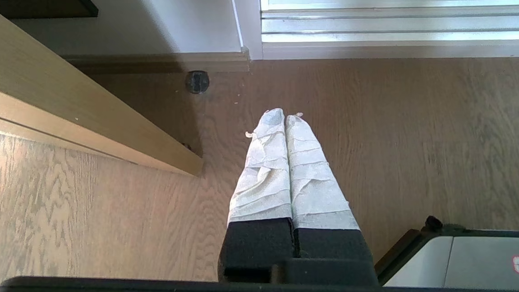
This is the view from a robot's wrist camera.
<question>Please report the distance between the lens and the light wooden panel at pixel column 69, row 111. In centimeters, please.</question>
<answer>24.7 centimeters</answer>
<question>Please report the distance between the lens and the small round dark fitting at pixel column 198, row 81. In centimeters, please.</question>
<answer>76.2 centimeters</answer>
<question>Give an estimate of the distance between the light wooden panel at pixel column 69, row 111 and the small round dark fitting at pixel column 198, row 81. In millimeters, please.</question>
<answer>528 millimeters</answer>
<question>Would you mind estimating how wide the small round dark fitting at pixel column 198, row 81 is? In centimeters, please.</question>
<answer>6.1 centimeters</answer>
